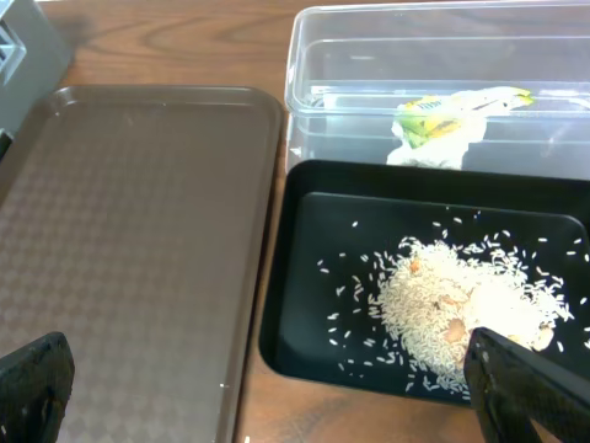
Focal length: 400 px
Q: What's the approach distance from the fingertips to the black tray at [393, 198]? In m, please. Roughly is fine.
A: Along the gripper's pointing direction, the black tray at [393, 198] lies ahead of the fingertips by 0.28 metres.
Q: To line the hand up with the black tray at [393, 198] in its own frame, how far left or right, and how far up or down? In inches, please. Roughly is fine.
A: The in-plane displacement from the gripper axis to the black tray at [393, 198] amounts to 5 inches to the right and 3 inches down.
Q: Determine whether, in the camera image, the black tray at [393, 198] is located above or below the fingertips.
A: In the camera image, the black tray at [393, 198] is above the fingertips.
